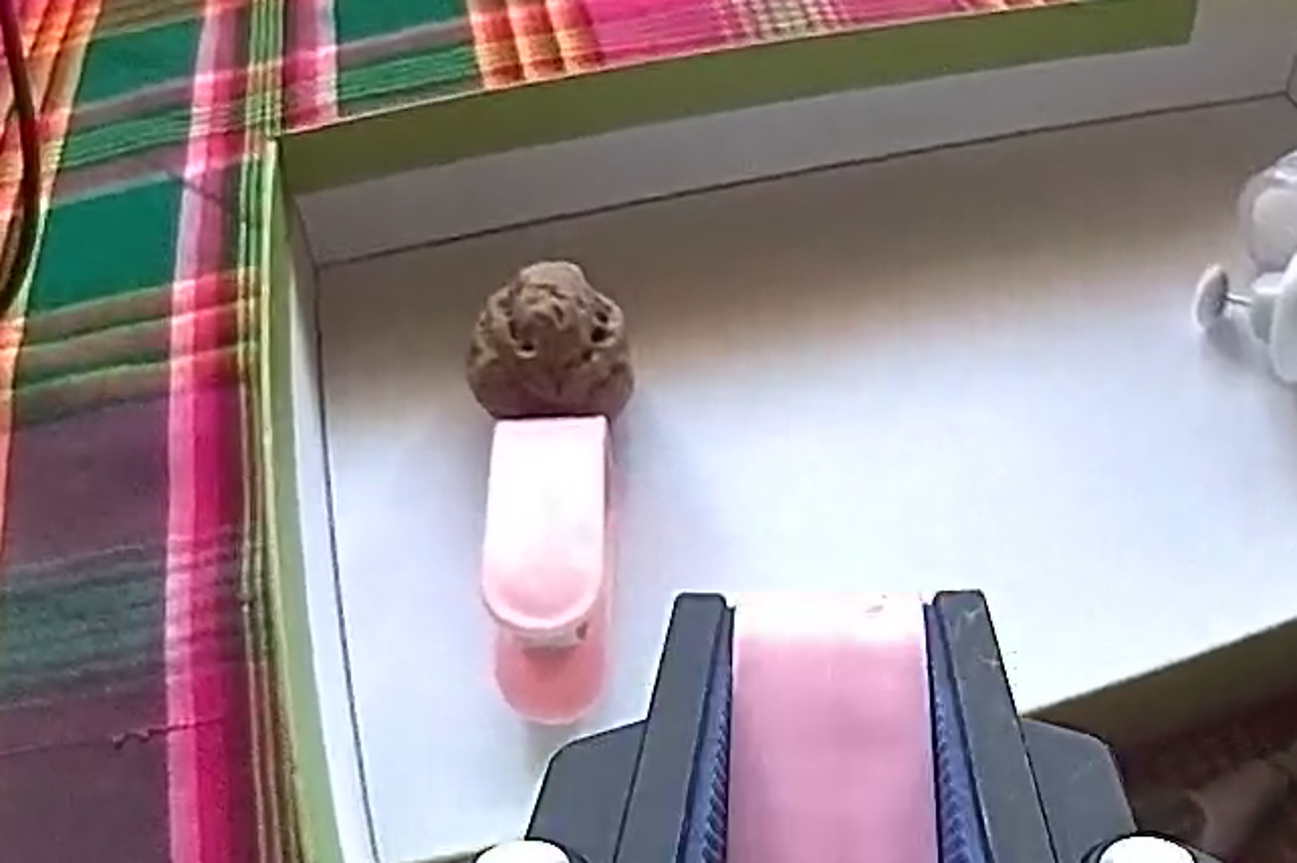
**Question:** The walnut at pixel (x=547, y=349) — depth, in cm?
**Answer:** around 19.7 centimeters

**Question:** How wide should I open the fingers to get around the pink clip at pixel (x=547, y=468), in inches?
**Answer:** around 0.7 inches

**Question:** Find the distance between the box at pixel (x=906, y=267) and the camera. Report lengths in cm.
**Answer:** around 24.8 centimeters

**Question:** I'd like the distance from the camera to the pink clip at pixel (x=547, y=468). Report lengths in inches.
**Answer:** around 7.2 inches

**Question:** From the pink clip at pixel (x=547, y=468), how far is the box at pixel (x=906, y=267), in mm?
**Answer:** around 93 millimeters

